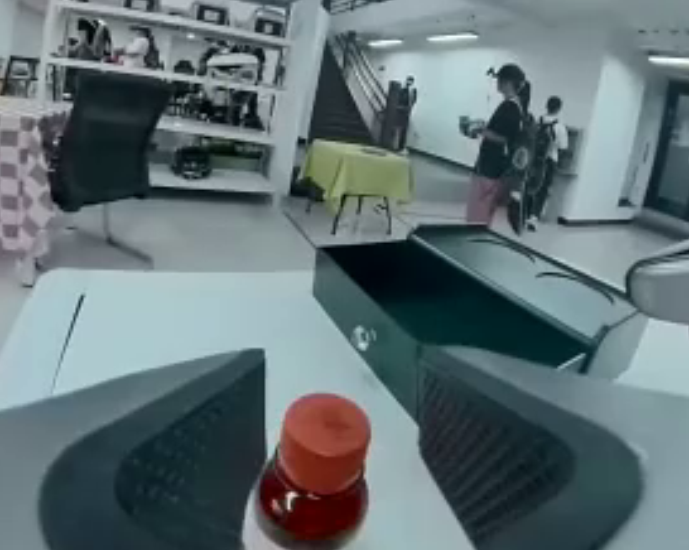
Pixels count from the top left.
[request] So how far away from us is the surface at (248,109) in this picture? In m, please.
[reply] 3.451 m
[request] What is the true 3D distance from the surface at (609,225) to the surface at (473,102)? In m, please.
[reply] 2.880 m
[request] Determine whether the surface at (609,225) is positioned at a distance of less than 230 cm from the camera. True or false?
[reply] False
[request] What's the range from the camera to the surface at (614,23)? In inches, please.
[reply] 141.6 in
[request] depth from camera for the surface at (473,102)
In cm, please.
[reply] 533.6 cm
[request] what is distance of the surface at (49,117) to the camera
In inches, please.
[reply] 50.8 in
